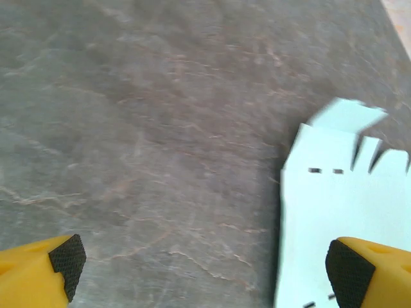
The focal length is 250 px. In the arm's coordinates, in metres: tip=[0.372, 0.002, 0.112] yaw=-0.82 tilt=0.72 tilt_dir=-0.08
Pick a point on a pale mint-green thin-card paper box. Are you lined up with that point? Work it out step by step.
Pale mint-green thin-card paper box: at (334, 211)
Going straight down, the gripper lands at: (131, 205)
Gap right in the image ≈ 0.236 m
Gap up in the image ≈ -0.034 m
Image right, in the arm's axes = (cos(yaw), sin(yaw)) = (cos(-0.82), sin(-0.82)) = (0.682, -0.731)
Image up, in the arm's axes = (-sin(yaw), cos(yaw)) = (0.731, 0.682)
Move = gap right × image right + gap up × image up = 0.236 × (0.682, -0.731) + (-0.034) × (0.731, 0.682) = (0.136, -0.196) m
Target = tip + move = (0.372, 0.002) + (0.136, -0.196) = (0.508, -0.194) m
Distance to move = √(0.136² + (-0.196)²) = 0.239 m
Lined up (within 0.02 m)? 0.239 ≥ 0.02, so no
